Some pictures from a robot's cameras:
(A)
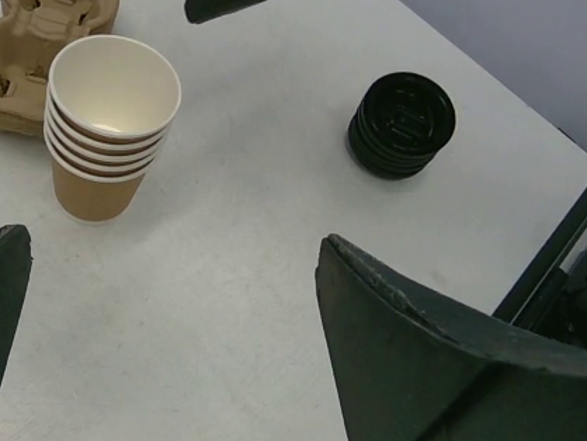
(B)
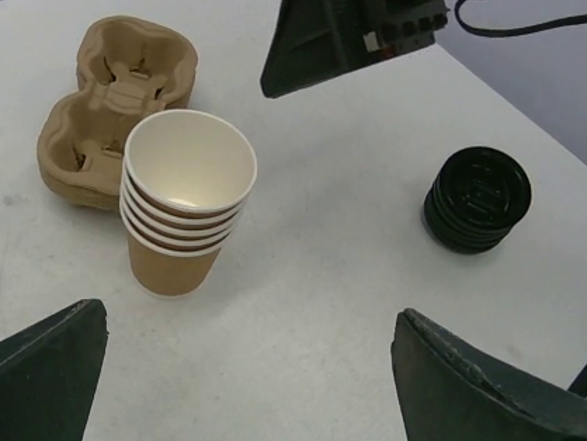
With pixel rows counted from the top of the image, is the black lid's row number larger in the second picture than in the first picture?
Yes
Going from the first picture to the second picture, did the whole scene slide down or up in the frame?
Down
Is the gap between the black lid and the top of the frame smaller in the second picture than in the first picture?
No
